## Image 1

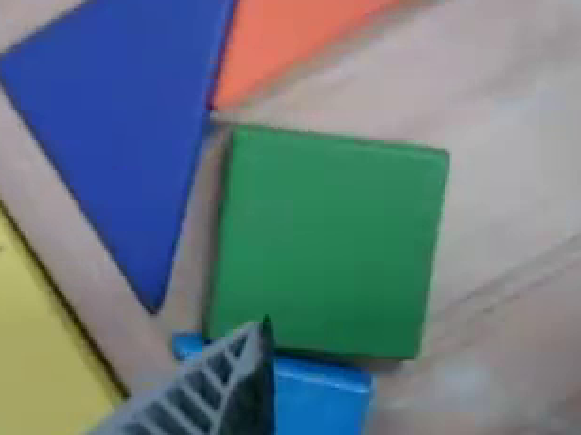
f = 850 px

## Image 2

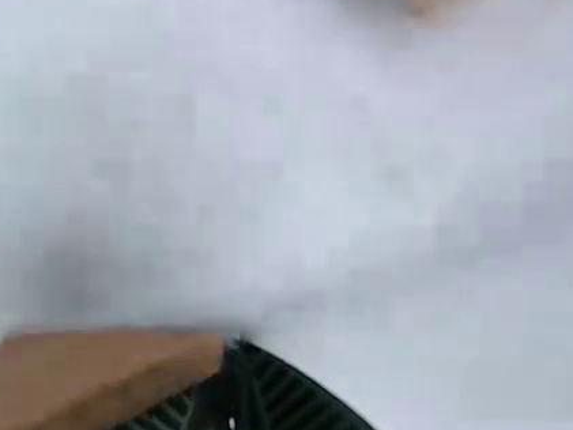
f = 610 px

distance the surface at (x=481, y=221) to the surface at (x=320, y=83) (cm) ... 4
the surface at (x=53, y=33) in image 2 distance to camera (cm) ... 8
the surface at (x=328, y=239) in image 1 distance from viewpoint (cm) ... 14
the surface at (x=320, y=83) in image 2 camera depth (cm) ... 9
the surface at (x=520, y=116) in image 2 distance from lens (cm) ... 9
